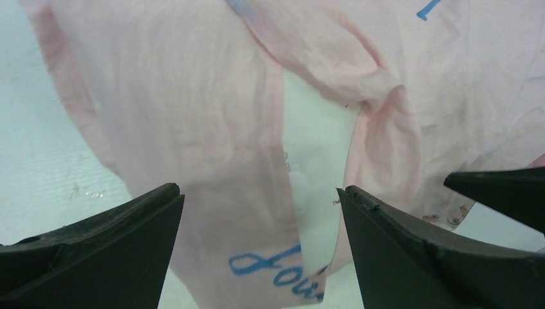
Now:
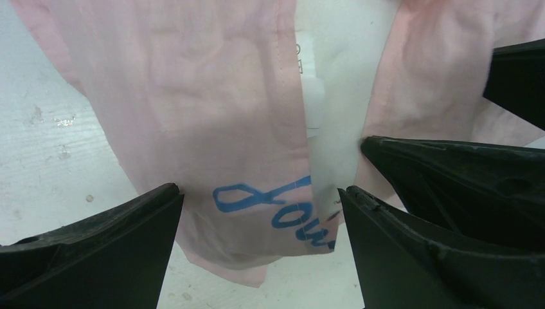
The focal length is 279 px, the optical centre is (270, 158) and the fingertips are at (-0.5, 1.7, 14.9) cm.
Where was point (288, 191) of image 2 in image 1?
[284, 257]
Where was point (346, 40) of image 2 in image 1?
[321, 142]
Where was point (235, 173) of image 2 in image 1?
[244, 245]
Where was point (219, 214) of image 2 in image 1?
[233, 277]
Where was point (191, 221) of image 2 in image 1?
[211, 283]
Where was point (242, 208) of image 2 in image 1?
[251, 271]
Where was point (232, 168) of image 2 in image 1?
[242, 241]
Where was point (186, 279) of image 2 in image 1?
out of view
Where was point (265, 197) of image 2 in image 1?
[267, 263]
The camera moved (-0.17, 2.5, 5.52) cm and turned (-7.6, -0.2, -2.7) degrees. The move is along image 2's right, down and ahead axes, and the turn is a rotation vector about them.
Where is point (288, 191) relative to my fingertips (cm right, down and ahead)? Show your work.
Match in image 1: (284, 257)
Lens distortion: small
With the camera's turn undone = (284, 257) rotated by (7.6, 0.2, 2.7) degrees = (281, 218)
Parallax in y = 218 - 191 = 27 px
Pixels from centre = 218 - 158 = 60 px
Depth = (focal length * move down - pixels from centre * move ahead) / parallax = (279 * 2.5 - 60 * 5.52) / 27 = (697.5 - 331.2) / 27 = 366.3 / 27 = 13.6 cm
Right of the camera = (x - centre x) * depth / focal length = (288 - 270) * 13.6 / 279 = 0.9 cm
Down from the camera = (y - centre y) * depth / focal length = (191 - 158) * 13.6 / 279 = 1.6 cm
Offset = (right, down, depth) - fingertips = (0.9, 1.6, 13.6) - (-0.5, 1.7, 14.9) = (1.4, -0.1, -1.3) cm
Is that point where the fingertips would close? maybe
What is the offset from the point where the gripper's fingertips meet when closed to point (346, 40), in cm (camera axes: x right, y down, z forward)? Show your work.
Match in image 1: (321, 142)
Lens distortion: small
With the camera's turn undone = (321, 142) rotated by (7.6, 0.2, 2.7) degrees = (324, 107)
Parallax in y = 107 - 40 = 67 px
Pixels from centre = 107 - 158 = -51 px
Depth = (focal length * move down - pixels from centre * move ahead) / parallax = (279 * 2.5 - (-51) * 5.52) / 67 = (697.5 - (-281.52)) / 67 = 979.02 / 67 = 14.6 cm
Right of the camera = (x - centre x) * depth / focal length = (346 - 270) * 14.6 / 279 = 4.0 cm
Down from the camera = (y - centre y) * depth / focal length = (40 - 158) * 14.6 / 279 = -6.2 cm
Offset = (right, down, depth) - fingertips = (4.0, -6.2, 14.6) - (-0.5, 1.7, 14.9) = (4.5, -7.9, -0.3) cm
Is that point where the fingertips would close? no
